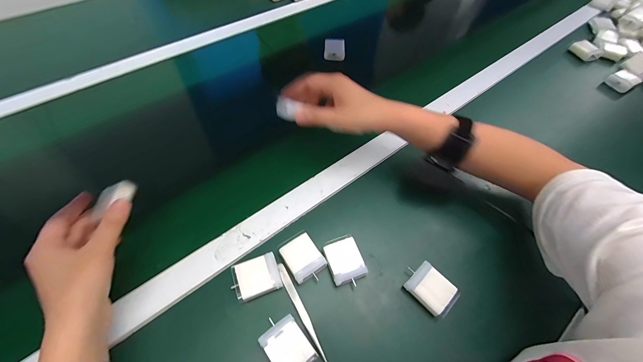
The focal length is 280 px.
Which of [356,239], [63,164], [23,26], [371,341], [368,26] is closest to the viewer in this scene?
[371,341]

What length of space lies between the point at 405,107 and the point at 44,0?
1731mm

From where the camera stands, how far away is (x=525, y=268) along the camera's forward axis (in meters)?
0.341

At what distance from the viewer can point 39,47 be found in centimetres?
69.9

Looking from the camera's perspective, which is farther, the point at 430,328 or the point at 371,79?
the point at 371,79

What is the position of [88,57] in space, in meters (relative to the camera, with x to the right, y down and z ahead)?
(-0.646, -0.343, 0.769)

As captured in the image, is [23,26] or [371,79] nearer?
[23,26]

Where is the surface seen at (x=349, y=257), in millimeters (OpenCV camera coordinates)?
(34, 94, 339)

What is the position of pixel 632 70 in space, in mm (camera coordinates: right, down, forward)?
(627, -224, 561)

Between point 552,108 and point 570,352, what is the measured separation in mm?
581

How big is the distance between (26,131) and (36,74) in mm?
1060

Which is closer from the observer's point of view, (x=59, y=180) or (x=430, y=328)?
(x=430, y=328)

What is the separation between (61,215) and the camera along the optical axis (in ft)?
0.934

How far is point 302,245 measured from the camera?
345mm

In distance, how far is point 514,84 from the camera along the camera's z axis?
0.643m

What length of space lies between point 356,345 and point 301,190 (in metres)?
0.204

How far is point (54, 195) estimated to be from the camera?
1.657 meters

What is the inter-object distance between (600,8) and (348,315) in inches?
39.44

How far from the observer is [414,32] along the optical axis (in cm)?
185.9

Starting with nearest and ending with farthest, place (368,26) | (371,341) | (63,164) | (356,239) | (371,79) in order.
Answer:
(371,341)
(356,239)
(63,164)
(368,26)
(371,79)

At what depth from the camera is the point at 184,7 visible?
2.547 feet

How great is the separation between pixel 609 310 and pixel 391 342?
7.57 inches

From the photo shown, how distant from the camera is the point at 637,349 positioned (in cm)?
17.4
